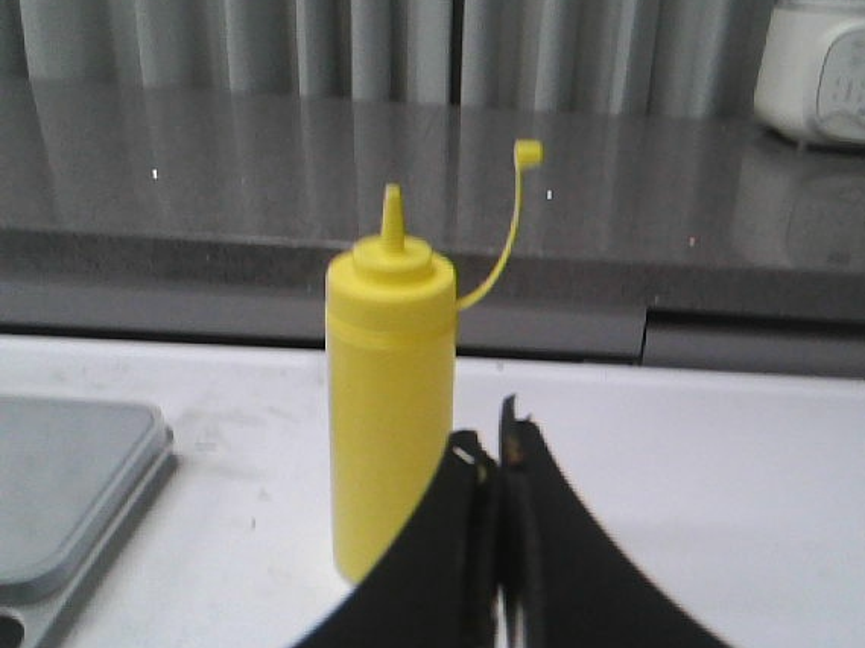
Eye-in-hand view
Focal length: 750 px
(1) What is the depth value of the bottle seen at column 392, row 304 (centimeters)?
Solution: around 33 cm
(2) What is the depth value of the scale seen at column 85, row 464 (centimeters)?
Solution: around 41 cm
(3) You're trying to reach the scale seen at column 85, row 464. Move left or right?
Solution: left
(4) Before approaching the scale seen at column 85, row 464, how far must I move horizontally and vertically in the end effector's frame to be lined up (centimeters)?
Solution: 22 cm to the left, 17 cm down
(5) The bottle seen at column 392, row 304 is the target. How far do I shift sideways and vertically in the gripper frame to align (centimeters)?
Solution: 4 cm to the left, 6 cm down
